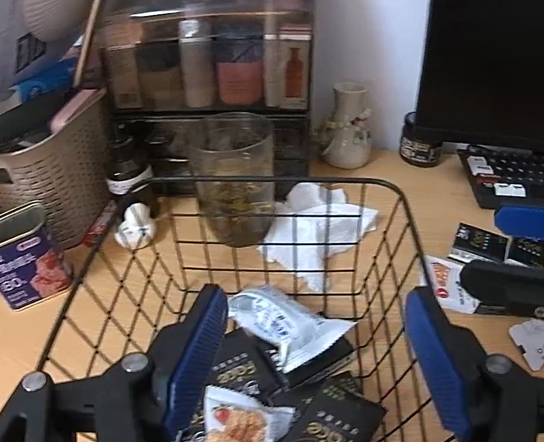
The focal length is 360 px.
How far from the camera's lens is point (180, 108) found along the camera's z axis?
1.263 ft

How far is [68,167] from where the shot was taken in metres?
0.341

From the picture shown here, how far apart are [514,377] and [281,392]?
0.203 meters

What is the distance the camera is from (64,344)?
291 millimetres

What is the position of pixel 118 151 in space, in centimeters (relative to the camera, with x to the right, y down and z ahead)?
(-17.2, -7.3, 37.2)

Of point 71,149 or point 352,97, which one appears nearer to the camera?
point 71,149

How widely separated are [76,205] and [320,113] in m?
0.357

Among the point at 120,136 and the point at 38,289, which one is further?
the point at 120,136

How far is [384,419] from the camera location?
234mm

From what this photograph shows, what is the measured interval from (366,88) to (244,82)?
212mm

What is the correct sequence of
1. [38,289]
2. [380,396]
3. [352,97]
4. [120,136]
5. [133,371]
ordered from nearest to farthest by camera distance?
1. [133,371]
2. [380,396]
3. [38,289]
4. [120,136]
5. [352,97]

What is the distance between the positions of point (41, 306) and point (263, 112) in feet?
1.048

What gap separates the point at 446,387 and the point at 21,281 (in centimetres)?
37.7

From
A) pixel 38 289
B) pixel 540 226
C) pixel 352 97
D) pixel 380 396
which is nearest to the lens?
pixel 540 226

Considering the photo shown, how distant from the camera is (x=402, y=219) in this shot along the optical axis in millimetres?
406

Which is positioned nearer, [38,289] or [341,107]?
[38,289]

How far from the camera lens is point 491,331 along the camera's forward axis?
0.911 ft

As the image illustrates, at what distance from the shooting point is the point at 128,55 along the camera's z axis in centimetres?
34.7

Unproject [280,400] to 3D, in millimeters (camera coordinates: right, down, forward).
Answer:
(3, 126, 234)

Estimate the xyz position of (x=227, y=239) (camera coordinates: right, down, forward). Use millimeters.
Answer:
(-47, 19, 376)

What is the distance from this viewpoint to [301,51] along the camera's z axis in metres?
0.326

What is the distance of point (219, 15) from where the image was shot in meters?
0.313

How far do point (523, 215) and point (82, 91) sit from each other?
1.427 ft
